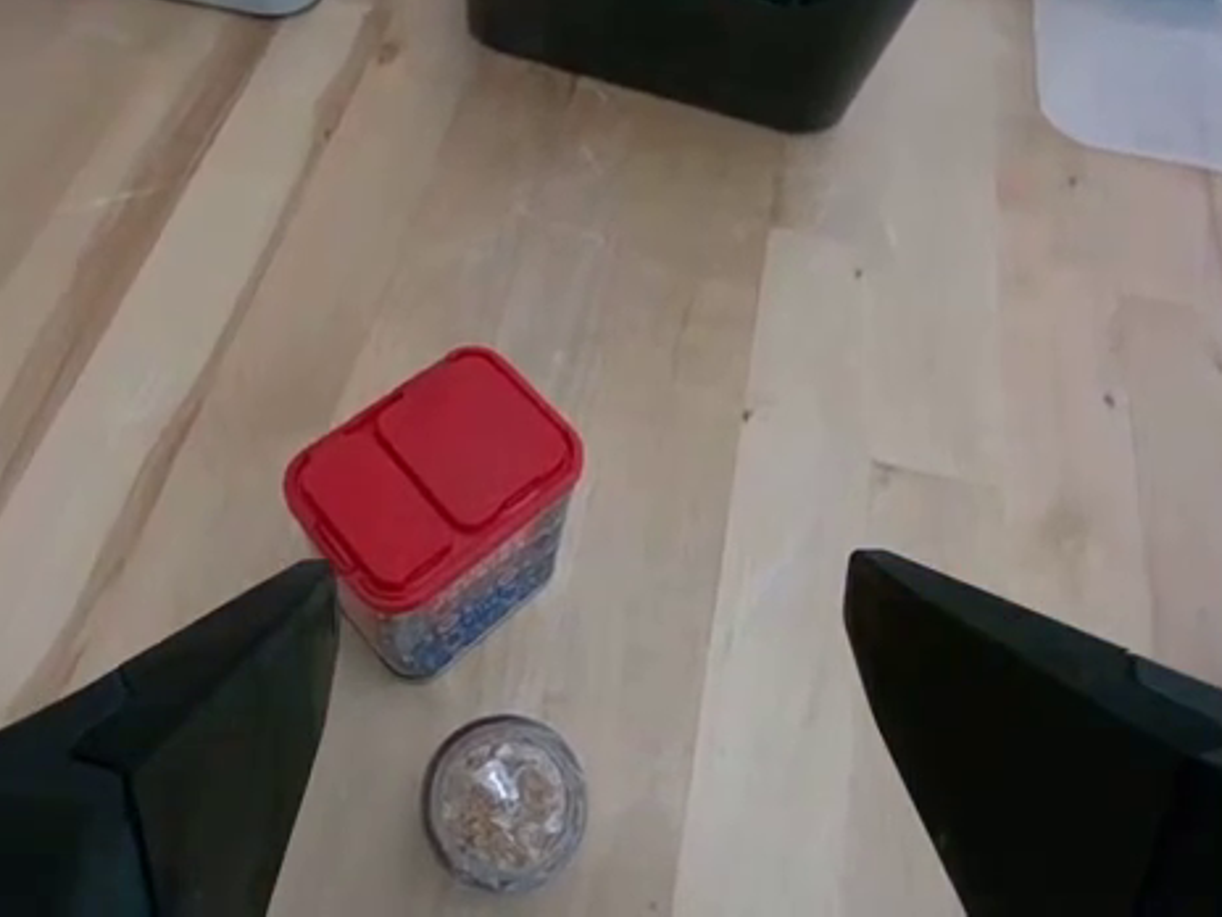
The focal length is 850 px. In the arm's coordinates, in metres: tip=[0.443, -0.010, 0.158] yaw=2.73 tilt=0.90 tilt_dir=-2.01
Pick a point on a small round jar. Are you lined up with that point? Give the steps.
Small round jar: pixel (509, 799)
Spot straight below the gripper: (533, 755)
Error right in the picture ≈ -0.006 m
Error up in the picture ≈ -0.009 m
Picture right, in the arm's axes = (cos(yaw), sin(yaw)) = (cos(2.73), sin(2.73)) = (-0.916, 0.400)
Picture up, in the arm's axes = (-sin(yaw), cos(yaw)) = (-0.400, -0.916)
Move = error right · picture right + error up · picture up = -0.006 · (-0.916, 0.400) + (-0.009) · (-0.400, -0.916) = (0.009, 0.006) m
New position = tip + move = (0.443, -0.010) + (0.009, 0.006) = (0.452, -0.004) m
Length of the move = √(0.009² + 0.006²) = 0.011 m
Lined up (within 0.02 m)? 0.011 < 0.02, so yes
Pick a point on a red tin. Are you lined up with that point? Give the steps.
Red tin: pixel (435, 507)
Spot straight below the gripper: (533, 755)
Error right in the picture ≈ -0.023 m
Error up in the picture ≈ 0.050 m
Picture right, in the arm's axes = (cos(yaw), sin(yaw)) = (cos(2.73), sin(2.73)) = (-0.916, 0.400)
Picture up, in the arm's axes = (-sin(yaw), cos(yaw)) = (-0.400, -0.916)
Move = error right · picture right + error up · picture up = -0.023 · (-0.916, 0.400) + 0.050 · (-0.400, -0.916) = (0.001, -0.055) m
New position = tip + move = (0.443, -0.010) + (0.001, -0.055) = (0.444, -0.065) m
Length of the move = √(0.001² + (-0.055)²) = 0.055 m
Lined up (within 0.02 m)? 0.055 ≥ 0.02, so no
